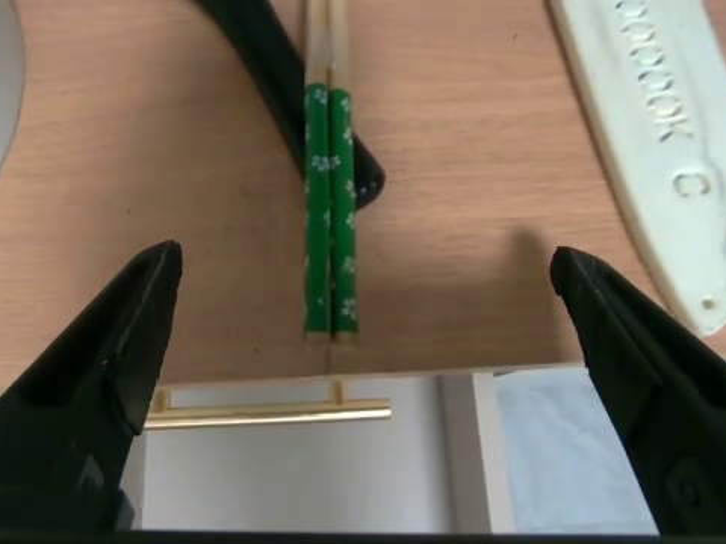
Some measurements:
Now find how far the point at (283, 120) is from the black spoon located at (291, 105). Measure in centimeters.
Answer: roughly 0.6 centimeters
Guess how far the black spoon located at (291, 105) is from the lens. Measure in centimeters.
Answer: The depth is 15.9 centimeters.
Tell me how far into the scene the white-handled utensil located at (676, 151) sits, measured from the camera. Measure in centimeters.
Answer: Estimated at 15.6 centimeters.
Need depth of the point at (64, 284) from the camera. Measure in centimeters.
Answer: The camera is 14.1 centimeters from the point at (64, 284).
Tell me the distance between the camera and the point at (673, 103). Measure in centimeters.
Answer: Close to 16.1 centimeters.
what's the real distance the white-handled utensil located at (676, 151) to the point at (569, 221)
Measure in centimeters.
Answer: approx 4.0 centimeters
